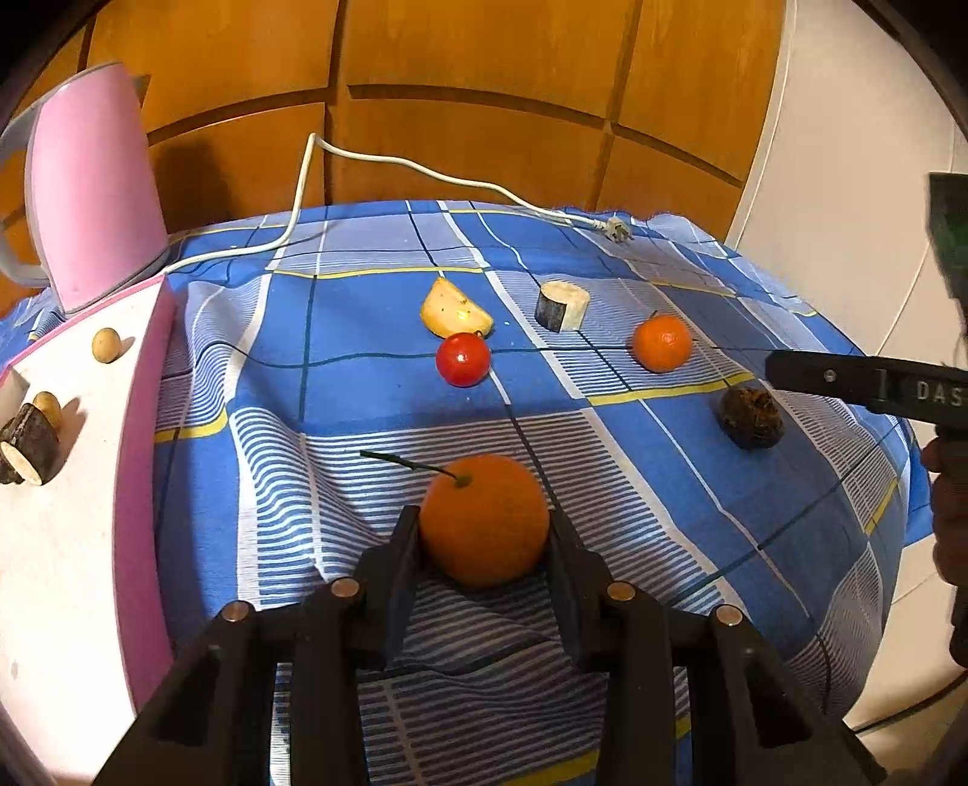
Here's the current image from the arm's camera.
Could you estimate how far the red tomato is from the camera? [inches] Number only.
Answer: 6.6
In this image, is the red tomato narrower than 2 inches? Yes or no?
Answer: yes
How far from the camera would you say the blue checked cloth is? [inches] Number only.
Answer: 6.9
